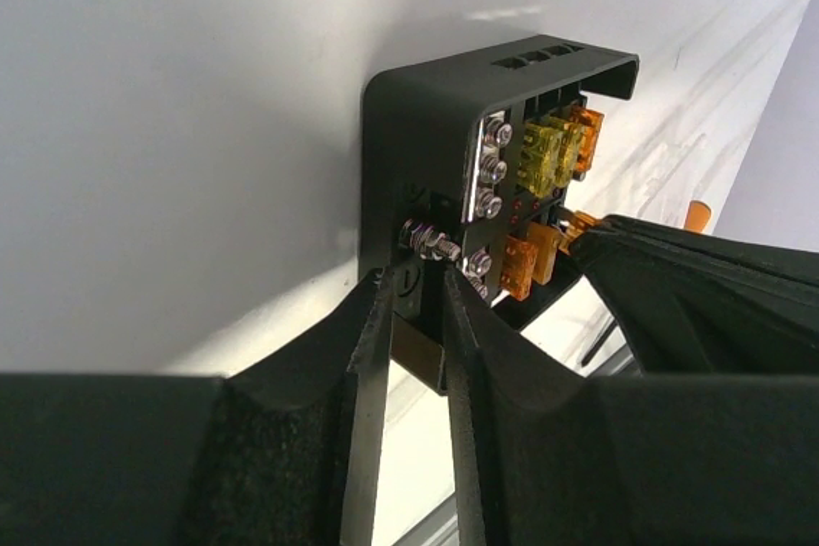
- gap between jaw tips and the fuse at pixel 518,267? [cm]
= 3.7
